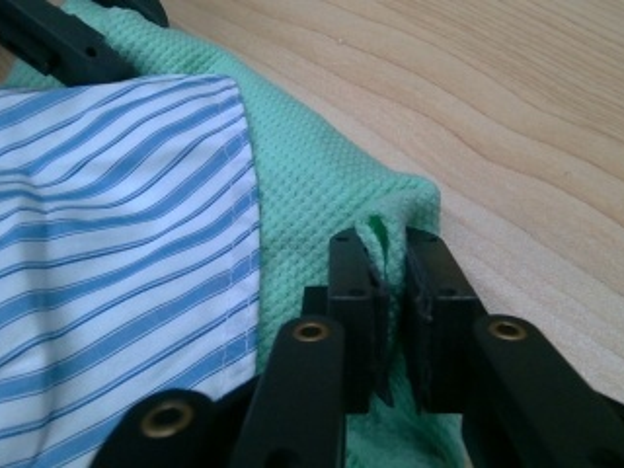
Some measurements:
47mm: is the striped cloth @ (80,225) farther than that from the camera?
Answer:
Yes
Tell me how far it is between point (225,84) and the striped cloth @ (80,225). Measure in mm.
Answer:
57mm
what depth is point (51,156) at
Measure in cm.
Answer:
11.4cm
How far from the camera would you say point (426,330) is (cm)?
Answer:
7.2cm
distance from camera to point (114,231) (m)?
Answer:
0.101m
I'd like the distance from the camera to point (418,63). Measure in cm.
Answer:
14.6cm
